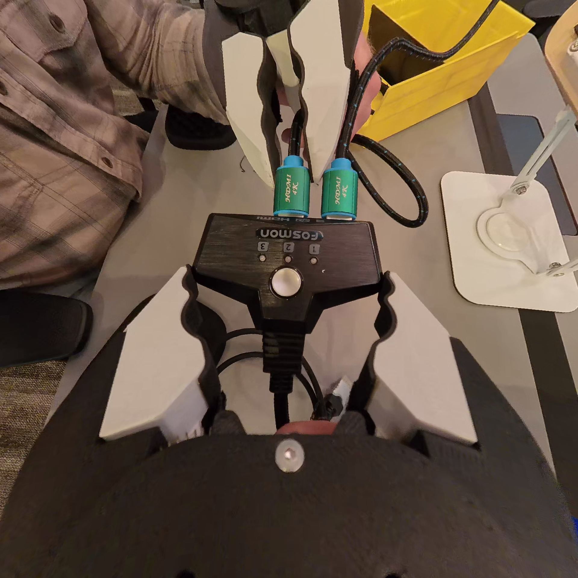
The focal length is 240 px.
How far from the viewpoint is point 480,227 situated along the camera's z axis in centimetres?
35.6

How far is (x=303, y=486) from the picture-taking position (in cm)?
4.5

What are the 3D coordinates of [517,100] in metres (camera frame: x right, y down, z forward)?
(0.434, -0.358, 0.460)

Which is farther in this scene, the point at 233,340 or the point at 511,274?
the point at 511,274

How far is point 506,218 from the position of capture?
1.174 feet

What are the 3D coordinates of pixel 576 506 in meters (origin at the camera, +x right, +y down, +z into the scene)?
(0.301, 0.228, 0.254)

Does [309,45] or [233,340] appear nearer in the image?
[309,45]

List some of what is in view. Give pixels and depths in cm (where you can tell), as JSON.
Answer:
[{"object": "black HDMI switch", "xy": [344, 250], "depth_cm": 12.4}, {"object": "yellow bin", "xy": [438, 62]}]

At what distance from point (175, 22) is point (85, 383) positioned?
1.353ft

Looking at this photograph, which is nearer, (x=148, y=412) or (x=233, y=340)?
(x=148, y=412)

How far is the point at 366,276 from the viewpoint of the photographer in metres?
0.122

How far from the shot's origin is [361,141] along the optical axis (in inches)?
6.93

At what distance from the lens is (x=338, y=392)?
0.917 ft

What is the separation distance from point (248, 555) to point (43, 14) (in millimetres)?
426

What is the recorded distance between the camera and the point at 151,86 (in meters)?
0.345

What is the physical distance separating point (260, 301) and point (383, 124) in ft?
1.337

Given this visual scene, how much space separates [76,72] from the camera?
273mm

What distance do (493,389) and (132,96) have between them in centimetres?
210.7
